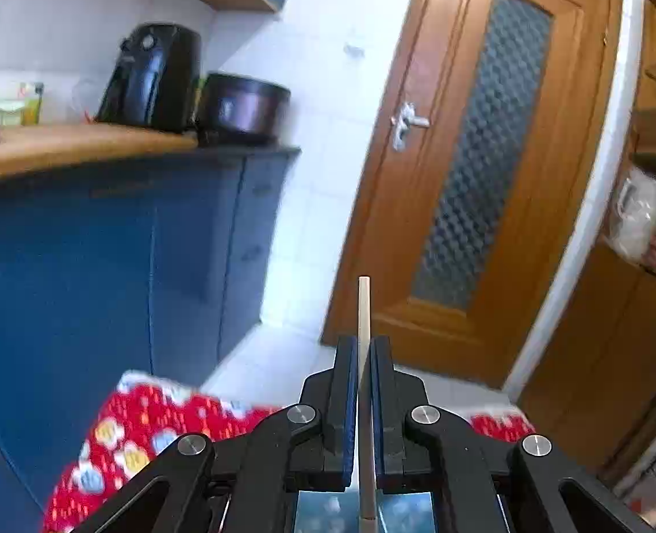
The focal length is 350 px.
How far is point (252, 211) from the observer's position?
3.773 ft

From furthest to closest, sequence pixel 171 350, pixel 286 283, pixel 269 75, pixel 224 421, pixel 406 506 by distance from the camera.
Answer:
pixel 286 283 → pixel 269 75 → pixel 171 350 → pixel 224 421 → pixel 406 506

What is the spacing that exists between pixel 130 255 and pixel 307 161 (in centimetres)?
87.4

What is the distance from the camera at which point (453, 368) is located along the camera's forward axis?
1448 mm

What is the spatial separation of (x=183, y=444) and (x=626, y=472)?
0.97 meters

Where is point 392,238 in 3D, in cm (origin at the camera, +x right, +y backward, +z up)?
(24.3, -132.9, 10.4)

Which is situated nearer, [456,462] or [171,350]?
[456,462]

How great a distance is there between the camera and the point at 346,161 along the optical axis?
1.30 metres

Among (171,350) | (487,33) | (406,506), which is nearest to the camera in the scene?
(406,506)

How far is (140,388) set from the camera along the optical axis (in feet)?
1.23

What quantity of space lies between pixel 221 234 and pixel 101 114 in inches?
18.76

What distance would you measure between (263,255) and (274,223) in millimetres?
135

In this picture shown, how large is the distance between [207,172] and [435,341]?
3.652ft

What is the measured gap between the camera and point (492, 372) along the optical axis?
1.42 meters

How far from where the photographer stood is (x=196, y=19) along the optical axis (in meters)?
1.09

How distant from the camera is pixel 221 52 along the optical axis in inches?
49.30

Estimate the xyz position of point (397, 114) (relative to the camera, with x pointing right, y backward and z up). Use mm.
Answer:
(241, -1176, 547)

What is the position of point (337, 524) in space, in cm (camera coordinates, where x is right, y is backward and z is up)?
(0.1, -19.9, -17.9)

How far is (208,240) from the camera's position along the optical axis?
0.91 metres

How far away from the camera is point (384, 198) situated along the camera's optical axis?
4.217ft

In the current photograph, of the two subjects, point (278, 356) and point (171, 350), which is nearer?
point (171, 350)

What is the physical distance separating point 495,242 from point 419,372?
0.65 m
